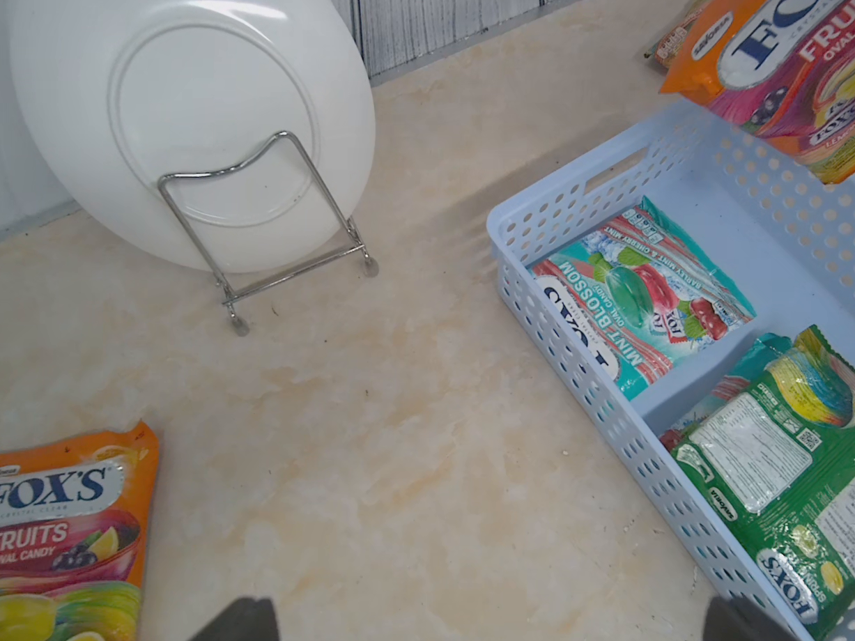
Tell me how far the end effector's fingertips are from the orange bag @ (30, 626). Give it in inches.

13.3 inches

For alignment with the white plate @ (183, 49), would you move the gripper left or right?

Left

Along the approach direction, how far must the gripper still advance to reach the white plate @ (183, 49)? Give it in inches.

9.3 inches

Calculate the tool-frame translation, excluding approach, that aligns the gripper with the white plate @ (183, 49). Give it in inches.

Left: 6.3 inches, up: 4.2 inches

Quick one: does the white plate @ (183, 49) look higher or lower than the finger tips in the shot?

Higher

